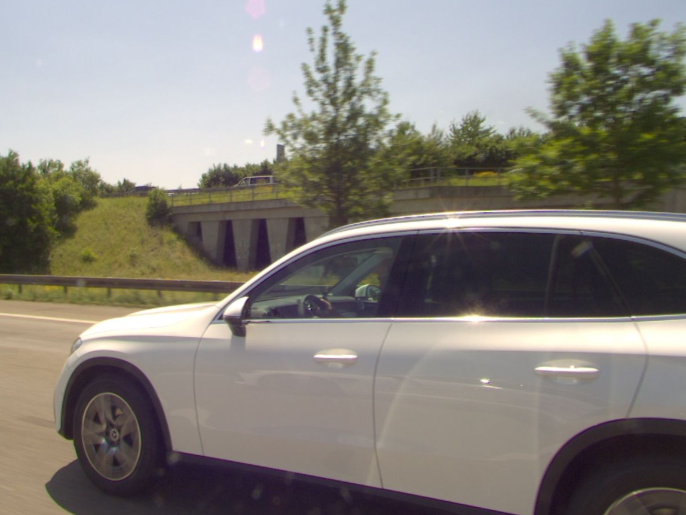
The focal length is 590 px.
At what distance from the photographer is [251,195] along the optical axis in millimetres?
44424

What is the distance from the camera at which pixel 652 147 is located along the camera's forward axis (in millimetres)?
18162

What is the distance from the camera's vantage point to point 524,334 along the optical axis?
3.08 meters

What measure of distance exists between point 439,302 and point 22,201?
36315mm

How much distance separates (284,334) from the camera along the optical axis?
309 cm

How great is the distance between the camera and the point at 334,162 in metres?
20.3

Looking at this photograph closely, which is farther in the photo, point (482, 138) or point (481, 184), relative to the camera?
point (482, 138)

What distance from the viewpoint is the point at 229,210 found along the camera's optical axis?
1669 inches

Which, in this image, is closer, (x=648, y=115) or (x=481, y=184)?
(x=648, y=115)

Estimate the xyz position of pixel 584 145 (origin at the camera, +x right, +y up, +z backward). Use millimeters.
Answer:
(7040, 3183, -18464)

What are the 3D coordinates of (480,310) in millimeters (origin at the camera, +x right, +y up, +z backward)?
(908, -343, -4138)

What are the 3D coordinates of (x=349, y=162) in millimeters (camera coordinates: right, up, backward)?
(176, 3129, -20225)

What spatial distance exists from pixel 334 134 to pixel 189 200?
3064 centimetres

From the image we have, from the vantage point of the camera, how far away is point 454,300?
4.27 m

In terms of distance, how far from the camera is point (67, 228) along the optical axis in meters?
39.2

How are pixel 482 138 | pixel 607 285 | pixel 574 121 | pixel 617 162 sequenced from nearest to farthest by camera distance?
pixel 607 285 < pixel 617 162 < pixel 574 121 < pixel 482 138

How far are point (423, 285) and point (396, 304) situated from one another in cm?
20

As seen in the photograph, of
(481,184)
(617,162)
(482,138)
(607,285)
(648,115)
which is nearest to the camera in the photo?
(607,285)

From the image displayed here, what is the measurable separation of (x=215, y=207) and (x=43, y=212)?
1285 cm

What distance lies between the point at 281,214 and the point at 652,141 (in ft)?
81.9

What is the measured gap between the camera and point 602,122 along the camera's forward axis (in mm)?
18357

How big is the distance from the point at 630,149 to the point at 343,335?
63.9ft

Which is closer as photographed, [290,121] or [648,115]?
[648,115]
